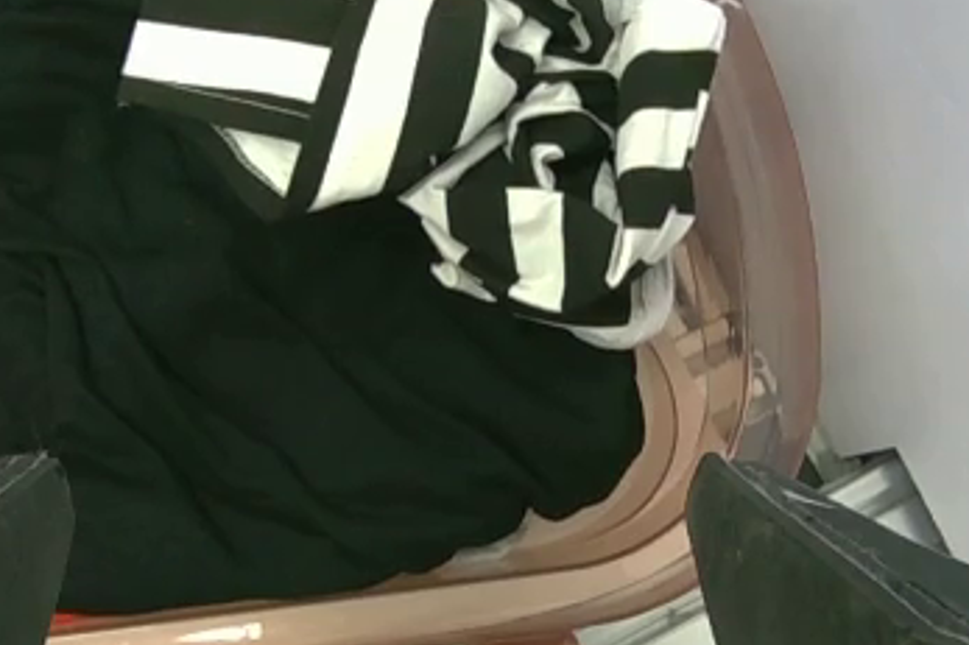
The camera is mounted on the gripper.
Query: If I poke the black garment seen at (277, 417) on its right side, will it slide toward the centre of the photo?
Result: No
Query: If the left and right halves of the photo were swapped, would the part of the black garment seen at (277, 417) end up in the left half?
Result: No
